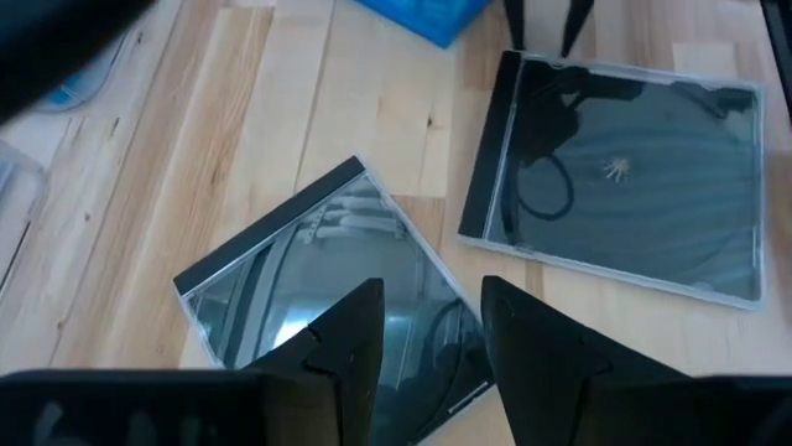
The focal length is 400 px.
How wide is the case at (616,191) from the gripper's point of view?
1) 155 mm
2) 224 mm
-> 1
